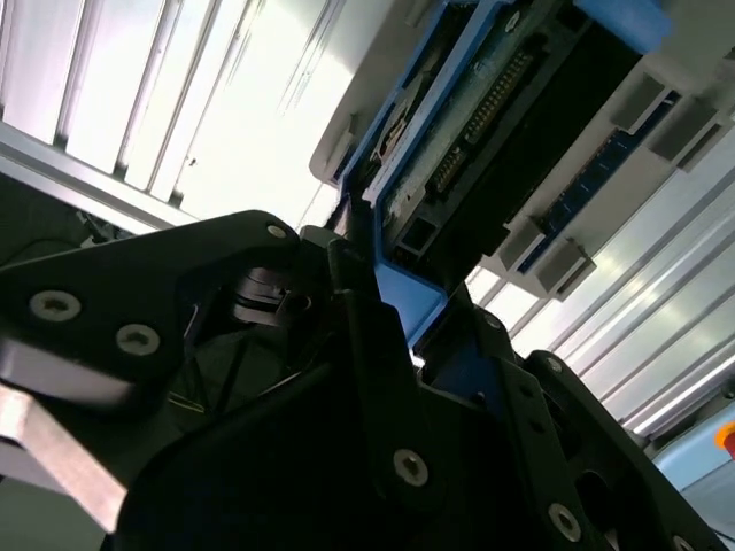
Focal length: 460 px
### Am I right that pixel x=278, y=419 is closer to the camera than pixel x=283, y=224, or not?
Yes

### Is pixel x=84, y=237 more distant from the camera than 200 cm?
No

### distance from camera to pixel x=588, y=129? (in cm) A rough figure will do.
28 cm

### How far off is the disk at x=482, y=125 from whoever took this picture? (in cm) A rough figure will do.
10 cm

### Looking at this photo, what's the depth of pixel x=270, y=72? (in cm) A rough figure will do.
27 cm

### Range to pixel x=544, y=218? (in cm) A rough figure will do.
31 cm

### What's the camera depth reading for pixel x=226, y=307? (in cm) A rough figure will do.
10 cm

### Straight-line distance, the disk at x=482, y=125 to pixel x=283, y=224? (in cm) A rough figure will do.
5 cm

